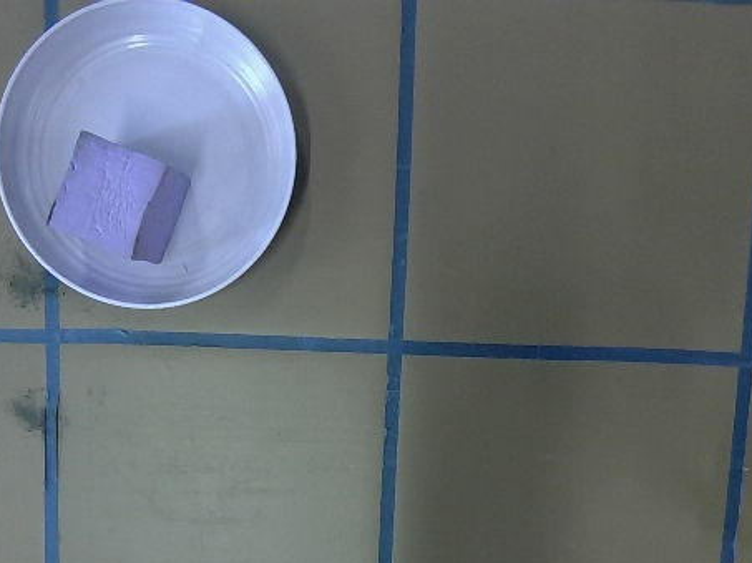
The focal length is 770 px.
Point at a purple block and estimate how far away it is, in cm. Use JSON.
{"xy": [122, 198], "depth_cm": 46.6}
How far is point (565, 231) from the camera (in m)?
0.520
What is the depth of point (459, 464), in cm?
53.9
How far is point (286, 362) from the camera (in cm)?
53.6
